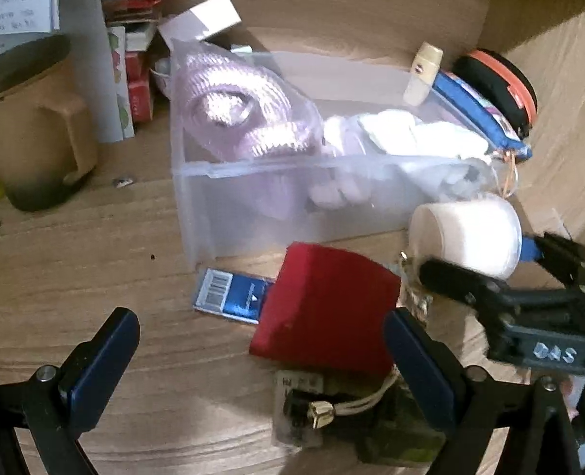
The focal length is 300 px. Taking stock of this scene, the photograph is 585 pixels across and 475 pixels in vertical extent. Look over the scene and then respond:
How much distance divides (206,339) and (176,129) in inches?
4.27

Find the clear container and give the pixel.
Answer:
[207, 203]

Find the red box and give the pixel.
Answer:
(324, 305)

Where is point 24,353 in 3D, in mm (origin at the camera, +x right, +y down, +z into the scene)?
(-151, 70, 110)

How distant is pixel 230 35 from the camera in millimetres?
288

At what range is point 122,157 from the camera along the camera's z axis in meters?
0.221

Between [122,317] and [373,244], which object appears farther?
[373,244]

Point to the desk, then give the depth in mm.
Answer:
(164, 421), 116 mm

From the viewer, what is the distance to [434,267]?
154 millimetres

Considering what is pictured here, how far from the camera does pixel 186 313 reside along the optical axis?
155mm

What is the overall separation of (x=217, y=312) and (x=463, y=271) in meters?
0.133

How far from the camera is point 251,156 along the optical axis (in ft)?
0.394

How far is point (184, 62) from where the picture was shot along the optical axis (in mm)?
105

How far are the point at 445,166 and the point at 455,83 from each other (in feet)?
0.960

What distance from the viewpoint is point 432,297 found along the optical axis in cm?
19.2

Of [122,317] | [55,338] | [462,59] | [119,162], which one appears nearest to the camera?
[122,317]

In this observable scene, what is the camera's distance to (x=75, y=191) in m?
0.185

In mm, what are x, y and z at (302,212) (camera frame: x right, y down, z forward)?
(6, -14, 165)

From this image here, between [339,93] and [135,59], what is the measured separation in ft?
0.661
